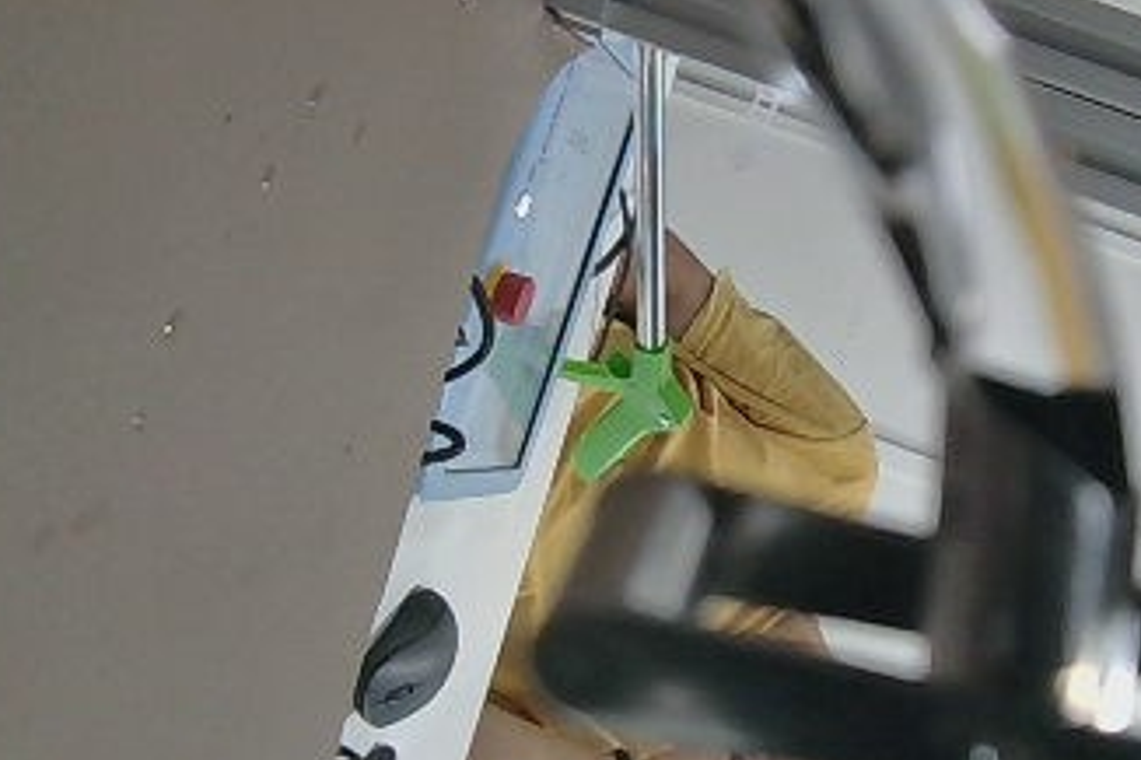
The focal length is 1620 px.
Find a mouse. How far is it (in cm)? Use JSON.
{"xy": [414, 649], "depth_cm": 103.5}
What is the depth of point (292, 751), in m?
0.605
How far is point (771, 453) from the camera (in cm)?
159.0
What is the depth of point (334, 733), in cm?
64.4
